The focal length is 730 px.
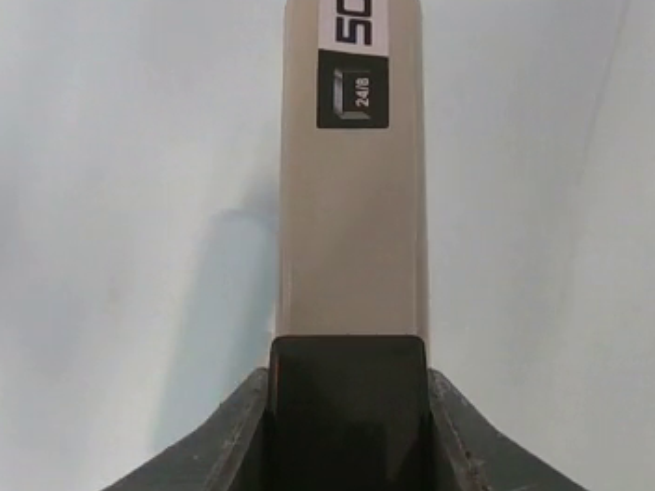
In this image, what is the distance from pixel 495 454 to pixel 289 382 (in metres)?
0.038

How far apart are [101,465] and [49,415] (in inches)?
1.58

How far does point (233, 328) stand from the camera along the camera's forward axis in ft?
0.861

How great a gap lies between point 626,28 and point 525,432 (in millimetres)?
144

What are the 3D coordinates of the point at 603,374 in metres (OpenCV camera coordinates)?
(0.094, 0.043, 0.240)

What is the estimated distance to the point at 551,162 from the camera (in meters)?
0.257

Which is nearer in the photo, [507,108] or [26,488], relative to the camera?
[507,108]

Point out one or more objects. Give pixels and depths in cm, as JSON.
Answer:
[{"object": "stapler", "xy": [350, 170], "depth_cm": 13.5}]

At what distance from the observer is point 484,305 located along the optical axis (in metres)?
0.261

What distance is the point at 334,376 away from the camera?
0.117 metres

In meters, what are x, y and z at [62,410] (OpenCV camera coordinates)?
(-0.128, 0.079, 0.347)

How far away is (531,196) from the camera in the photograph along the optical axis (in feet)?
0.849

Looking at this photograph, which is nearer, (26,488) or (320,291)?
(320,291)

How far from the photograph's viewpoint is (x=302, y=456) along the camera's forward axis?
112mm

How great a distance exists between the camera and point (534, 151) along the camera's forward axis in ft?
0.854

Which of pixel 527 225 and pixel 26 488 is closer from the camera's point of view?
pixel 527 225

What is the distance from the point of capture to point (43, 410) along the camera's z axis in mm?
352

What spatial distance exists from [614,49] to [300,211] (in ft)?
0.561
